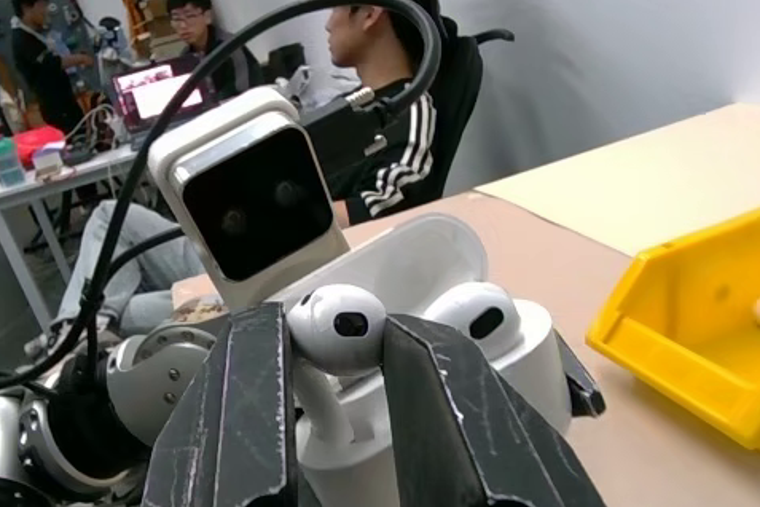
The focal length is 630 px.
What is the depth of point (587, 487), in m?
0.06
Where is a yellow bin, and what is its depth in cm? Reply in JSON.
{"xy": [674, 324], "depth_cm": 38.3}
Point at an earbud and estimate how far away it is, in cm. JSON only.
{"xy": [335, 324], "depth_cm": 9.8}
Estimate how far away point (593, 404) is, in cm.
20.0
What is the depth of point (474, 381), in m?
0.07
